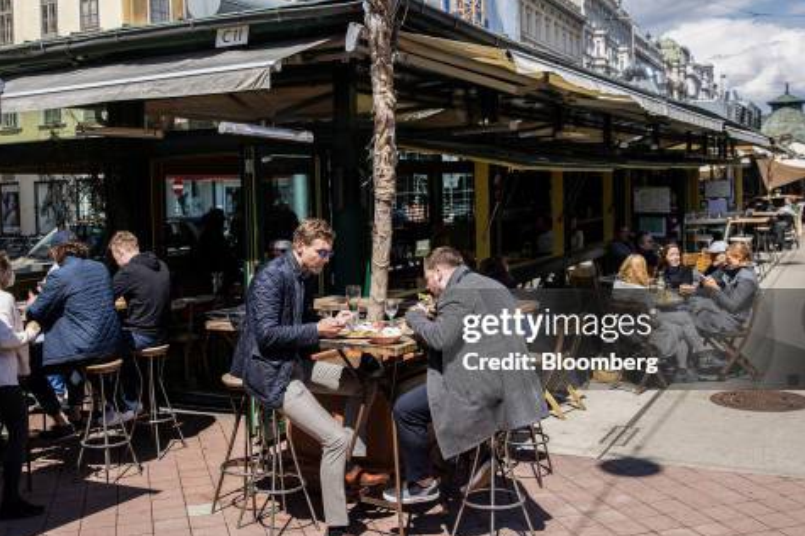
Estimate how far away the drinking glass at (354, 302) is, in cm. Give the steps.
Edge pixels: (352, 284), (356, 320)
Actual span ~ 24.8 cm
Span in the image = sqrt((356 - 352)**2 + (320 - 284)**2) = 36 px
Focal length ~ 880 px
Distance = focal length * actual span / span in the image = 880 * 24.8 / 36 = 606.2 cm
